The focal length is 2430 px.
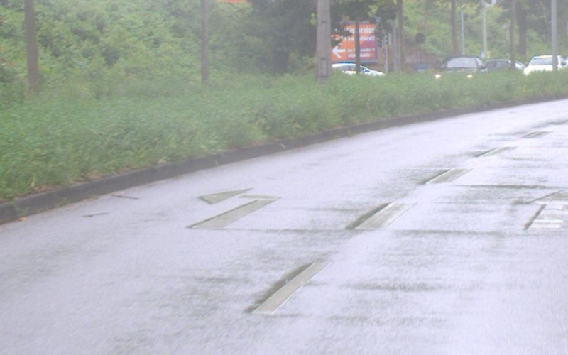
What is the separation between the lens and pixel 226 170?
2676cm

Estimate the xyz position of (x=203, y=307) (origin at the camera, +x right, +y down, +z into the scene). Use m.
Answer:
(-0.44, 0.71, 13.49)

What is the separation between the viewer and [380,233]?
18143 mm

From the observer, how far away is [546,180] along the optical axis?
1687cm

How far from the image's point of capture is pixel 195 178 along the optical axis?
82.7ft

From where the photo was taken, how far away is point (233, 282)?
48.5 feet

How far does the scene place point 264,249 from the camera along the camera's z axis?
17241mm

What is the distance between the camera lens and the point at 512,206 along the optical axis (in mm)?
16774

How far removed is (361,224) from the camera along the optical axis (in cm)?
1900

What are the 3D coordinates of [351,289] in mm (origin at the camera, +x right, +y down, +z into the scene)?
(413, 672, 14751)

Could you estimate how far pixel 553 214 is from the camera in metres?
19.8

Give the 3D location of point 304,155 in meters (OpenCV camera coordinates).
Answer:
(0.25, -0.27, 30.10)
